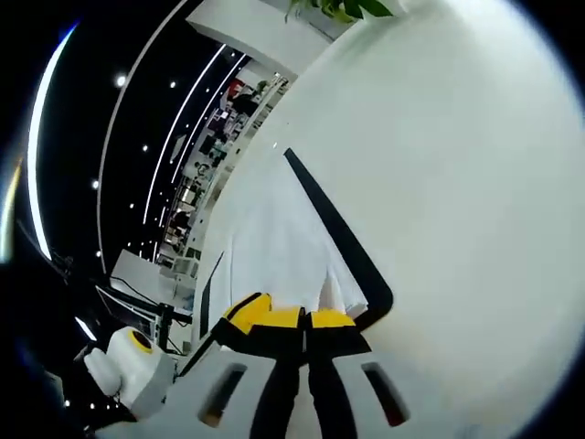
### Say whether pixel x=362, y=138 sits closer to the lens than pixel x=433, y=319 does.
no

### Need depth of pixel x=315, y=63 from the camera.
roughly 0.646 m

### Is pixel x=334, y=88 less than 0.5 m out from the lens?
yes

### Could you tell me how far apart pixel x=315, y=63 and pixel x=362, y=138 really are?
roughly 0.794 m

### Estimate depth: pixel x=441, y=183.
roughly 0.091 m

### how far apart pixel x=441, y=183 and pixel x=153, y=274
roughly 5.129 m

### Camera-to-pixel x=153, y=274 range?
roughly 3.517 m

